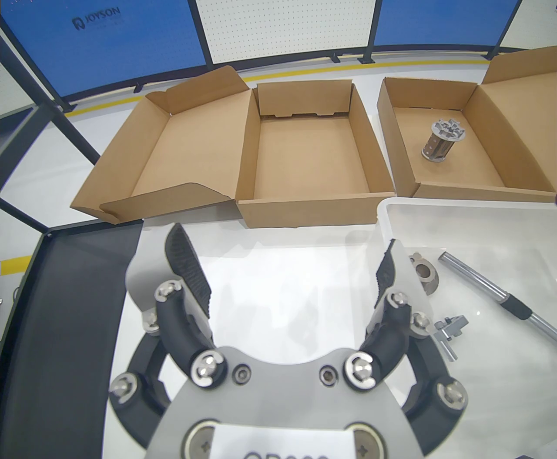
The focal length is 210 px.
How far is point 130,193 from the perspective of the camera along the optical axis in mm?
355

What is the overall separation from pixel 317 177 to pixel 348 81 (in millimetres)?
221

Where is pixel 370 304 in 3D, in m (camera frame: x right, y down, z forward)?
(0.123, 0.093, 0.259)

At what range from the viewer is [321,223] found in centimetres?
31.6

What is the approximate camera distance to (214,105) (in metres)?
0.424

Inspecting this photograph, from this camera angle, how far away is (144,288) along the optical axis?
8.5 cm

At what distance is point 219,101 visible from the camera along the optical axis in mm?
423

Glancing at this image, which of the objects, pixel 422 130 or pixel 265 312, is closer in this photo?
pixel 265 312

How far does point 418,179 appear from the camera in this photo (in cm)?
34.9

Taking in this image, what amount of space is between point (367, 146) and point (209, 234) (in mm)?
301

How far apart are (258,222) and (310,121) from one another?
11.16 inches

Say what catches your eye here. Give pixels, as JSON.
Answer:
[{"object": "tray", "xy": [385, 217]}]

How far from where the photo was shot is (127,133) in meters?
0.377

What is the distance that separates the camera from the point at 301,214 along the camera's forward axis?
29.7 centimetres

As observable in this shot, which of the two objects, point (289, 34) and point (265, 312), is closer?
point (265, 312)

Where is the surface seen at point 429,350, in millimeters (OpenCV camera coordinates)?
(59, 45, 75)

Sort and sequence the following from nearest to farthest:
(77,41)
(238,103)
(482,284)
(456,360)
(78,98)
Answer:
1. (456,360)
2. (482,284)
3. (238,103)
4. (77,41)
5. (78,98)

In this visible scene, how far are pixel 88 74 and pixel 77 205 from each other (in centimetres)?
172.0
